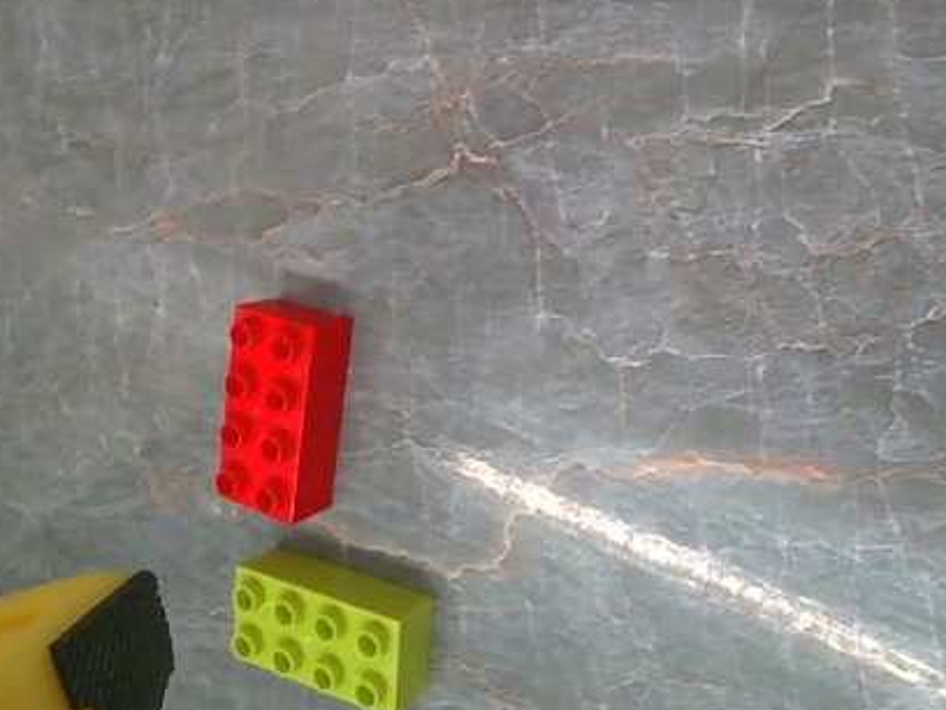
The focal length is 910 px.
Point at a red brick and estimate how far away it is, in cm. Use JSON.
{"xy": [284, 407], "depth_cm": 27.1}
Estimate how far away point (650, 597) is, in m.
0.251
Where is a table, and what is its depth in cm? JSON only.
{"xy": [861, 73], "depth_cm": 21.7}
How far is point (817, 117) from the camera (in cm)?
22.2
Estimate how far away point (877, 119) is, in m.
0.217
